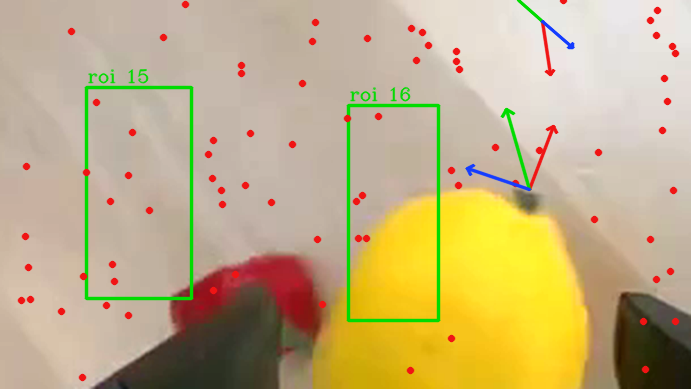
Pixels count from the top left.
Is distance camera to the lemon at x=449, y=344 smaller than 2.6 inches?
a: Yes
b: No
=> b: No
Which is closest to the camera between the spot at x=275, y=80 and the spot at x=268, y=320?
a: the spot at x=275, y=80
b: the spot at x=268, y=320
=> b: the spot at x=268, y=320
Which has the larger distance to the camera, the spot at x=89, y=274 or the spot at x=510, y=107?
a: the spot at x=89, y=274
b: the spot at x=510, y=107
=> a: the spot at x=89, y=274
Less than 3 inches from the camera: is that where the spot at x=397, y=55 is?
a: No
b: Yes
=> a: No
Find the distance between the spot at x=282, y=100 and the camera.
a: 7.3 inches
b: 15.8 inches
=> a: 7.3 inches
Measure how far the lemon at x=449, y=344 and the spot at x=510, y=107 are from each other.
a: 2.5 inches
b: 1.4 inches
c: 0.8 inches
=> a: 2.5 inches
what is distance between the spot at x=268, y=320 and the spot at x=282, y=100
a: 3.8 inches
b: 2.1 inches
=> a: 3.8 inches
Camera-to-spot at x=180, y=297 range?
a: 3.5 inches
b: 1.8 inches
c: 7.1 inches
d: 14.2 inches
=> c: 7.1 inches
